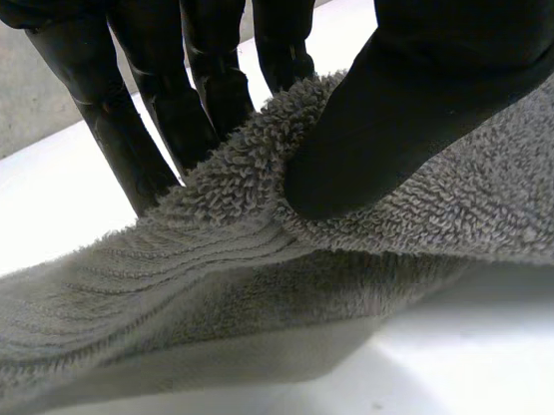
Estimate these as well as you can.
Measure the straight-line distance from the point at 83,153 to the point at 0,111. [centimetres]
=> The distance separating the point at 83,153 and the point at 0,111 is roughly 17.5 cm.
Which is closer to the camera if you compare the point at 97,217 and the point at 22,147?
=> From the camera's viewpoint, the closer of the point at 97,217 and the point at 22,147 is the point at 97,217.
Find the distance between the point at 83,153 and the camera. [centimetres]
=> The scene depth at the point at 83,153 is 43.2 cm.
